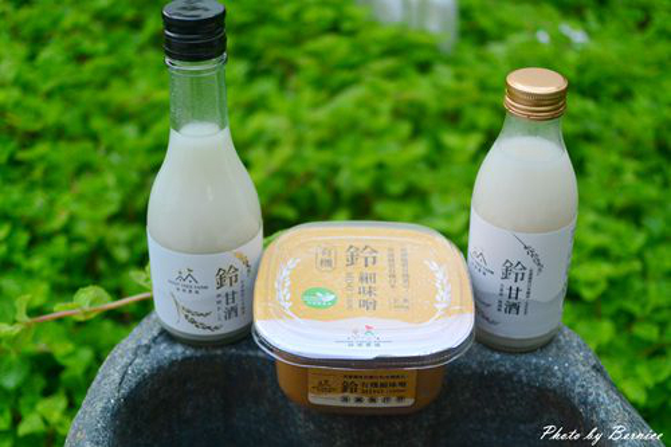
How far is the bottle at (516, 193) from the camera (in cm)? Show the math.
Opposite edges: (539, 67), (508, 350)
Physical size ≈ 15.7 cm
Size in the image = √((539 - 508)² + (350 - 67)²) = 285 px
Focal length ≈ 910 px
Distance = focal length × physical size / size in the image = 910 × 15.7 / 285 = 50.1 cm
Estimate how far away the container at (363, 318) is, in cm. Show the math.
Opposite edges: (252, 319), (474, 319)
Physical size ≈ 12.6 cm
Size in the image = 474 - 252 = 222 px
Distance = focal length × physical size / size in the image = 910 × 12.6 / 222 = 51.6 cm
